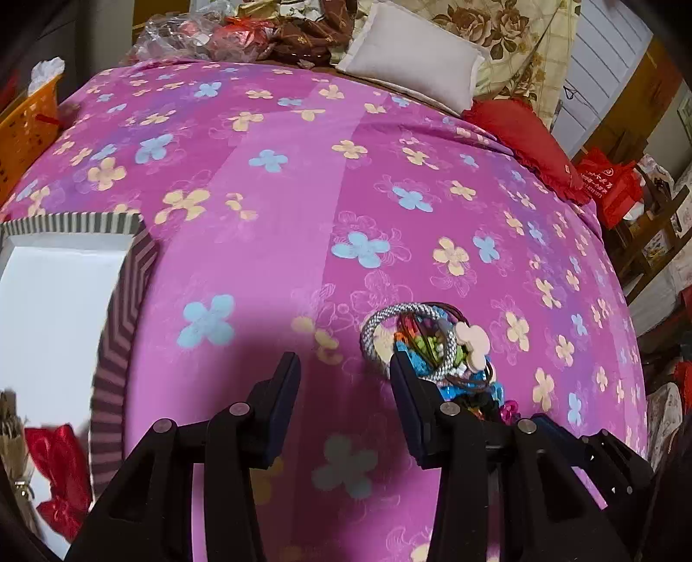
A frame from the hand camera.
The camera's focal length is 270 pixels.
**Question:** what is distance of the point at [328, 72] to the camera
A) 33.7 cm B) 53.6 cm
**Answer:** B

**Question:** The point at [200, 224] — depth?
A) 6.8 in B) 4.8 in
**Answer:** A

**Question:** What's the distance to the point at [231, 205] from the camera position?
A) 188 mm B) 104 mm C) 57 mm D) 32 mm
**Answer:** A

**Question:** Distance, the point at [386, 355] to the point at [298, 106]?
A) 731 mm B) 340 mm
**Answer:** B

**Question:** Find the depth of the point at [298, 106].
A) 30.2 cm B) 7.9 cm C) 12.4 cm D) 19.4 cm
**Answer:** A

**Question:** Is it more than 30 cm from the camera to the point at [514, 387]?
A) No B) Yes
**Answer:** A

